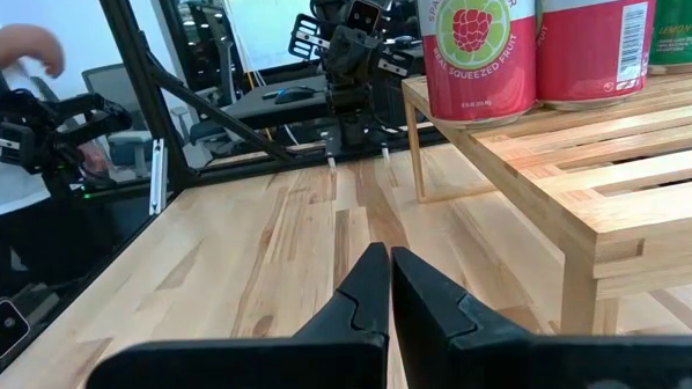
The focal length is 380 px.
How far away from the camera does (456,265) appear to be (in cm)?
38.4

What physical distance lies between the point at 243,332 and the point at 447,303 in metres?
0.324

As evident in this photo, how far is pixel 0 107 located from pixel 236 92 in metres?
2.651

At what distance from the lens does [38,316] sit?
433 millimetres

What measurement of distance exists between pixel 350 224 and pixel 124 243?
0.356 metres

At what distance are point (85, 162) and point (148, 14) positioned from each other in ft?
9.868

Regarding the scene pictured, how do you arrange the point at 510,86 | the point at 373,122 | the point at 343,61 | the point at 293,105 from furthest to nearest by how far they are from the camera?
the point at 293,105 > the point at 373,122 > the point at 343,61 > the point at 510,86

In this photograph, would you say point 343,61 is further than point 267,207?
No

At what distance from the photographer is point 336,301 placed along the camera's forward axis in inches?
2.79

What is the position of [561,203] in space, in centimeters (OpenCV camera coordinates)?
(7.8, 0.3, 13.1)

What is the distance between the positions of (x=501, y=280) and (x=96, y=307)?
0.444 metres

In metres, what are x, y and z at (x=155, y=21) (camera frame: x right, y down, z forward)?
(-1.628, -1.483, 3.245)

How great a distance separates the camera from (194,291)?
0.430 metres

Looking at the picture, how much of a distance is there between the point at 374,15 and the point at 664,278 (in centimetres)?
53.8

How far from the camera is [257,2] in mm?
3044

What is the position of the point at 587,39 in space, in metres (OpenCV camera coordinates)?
(0.132, -0.084, 0.196)

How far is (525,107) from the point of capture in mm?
218

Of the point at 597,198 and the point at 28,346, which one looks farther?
the point at 28,346

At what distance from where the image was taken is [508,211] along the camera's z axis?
46.4cm

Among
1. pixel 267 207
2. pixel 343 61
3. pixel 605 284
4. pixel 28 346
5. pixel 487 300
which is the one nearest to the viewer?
pixel 605 284

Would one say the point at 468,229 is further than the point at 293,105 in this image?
No

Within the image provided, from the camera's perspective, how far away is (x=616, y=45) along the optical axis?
19.5cm

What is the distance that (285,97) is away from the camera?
1152 mm
